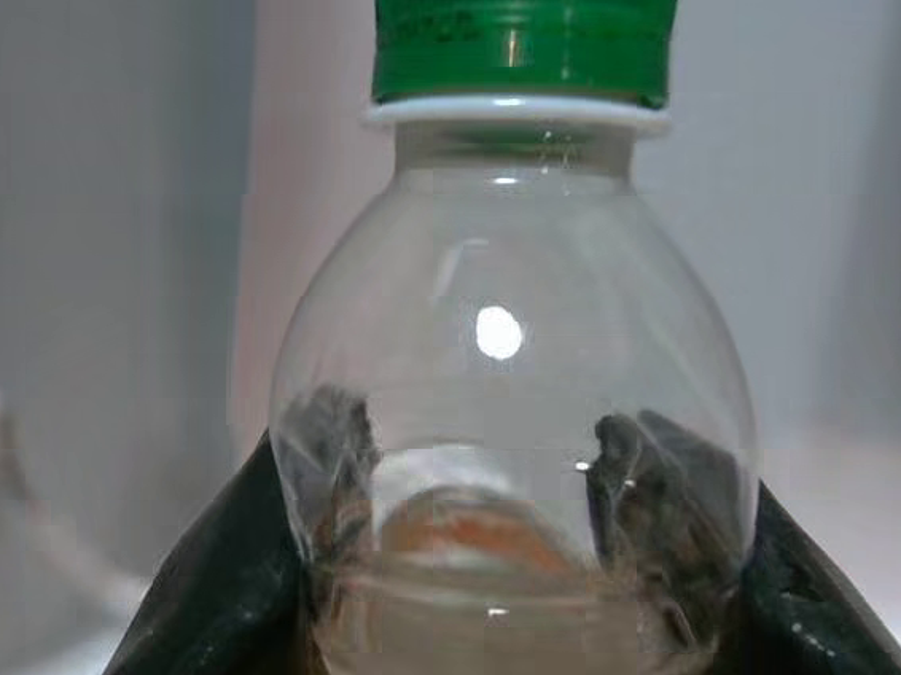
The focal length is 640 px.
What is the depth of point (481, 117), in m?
0.064
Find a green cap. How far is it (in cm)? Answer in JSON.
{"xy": [444, 42], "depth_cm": 5.5}
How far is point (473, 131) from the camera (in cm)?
6.5
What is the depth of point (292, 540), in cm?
6.4
